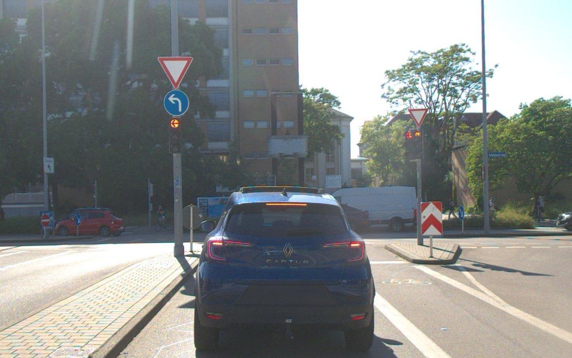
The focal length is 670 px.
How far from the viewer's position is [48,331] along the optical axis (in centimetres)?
702

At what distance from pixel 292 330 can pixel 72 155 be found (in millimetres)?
47944

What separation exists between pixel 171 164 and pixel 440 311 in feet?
154

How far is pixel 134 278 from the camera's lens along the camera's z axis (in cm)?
1146

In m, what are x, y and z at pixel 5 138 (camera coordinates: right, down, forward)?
(-23.49, -3.21, 56.17)

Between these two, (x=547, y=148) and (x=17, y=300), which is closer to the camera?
(x=17, y=300)

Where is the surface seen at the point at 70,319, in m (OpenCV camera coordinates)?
(-2.47, 1.54, 7.65)

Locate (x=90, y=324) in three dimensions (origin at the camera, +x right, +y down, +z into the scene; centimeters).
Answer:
(-215, 153, 736)

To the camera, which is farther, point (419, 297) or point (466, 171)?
point (466, 171)

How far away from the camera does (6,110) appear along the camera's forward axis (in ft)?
172

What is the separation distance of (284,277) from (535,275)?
859 cm

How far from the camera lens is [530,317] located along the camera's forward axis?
871 cm

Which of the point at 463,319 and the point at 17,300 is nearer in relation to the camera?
the point at 463,319

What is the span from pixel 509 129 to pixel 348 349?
42.7 metres

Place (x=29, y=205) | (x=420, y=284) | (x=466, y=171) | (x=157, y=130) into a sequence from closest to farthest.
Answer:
1. (x=420, y=284)
2. (x=466, y=171)
3. (x=157, y=130)
4. (x=29, y=205)

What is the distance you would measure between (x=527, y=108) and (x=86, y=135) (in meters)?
32.6

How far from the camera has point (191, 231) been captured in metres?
17.2

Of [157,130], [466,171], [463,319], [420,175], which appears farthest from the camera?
[157,130]

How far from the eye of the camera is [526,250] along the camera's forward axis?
59.4 feet

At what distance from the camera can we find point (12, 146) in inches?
2142

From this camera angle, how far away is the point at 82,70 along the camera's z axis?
51.4 metres

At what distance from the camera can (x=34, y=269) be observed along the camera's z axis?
1518 cm

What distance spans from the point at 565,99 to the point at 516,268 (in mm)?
39379
